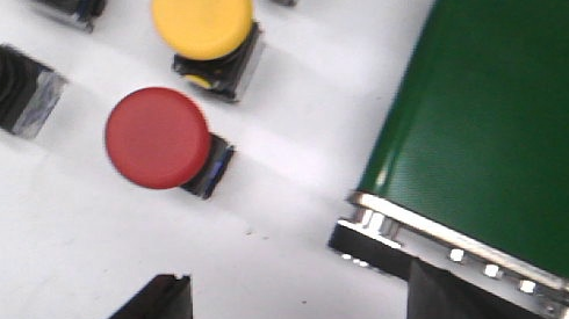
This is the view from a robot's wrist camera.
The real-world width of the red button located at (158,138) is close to 38 mm.
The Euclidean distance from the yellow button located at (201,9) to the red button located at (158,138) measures 51 mm.
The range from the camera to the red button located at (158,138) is 208 mm.
